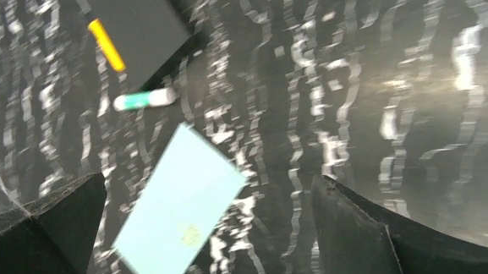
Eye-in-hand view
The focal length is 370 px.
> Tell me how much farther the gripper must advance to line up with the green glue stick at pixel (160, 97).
approximately 9.6in
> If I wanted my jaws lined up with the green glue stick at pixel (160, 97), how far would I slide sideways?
2.7in to the left
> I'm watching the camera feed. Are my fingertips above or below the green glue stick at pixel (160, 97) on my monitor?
below
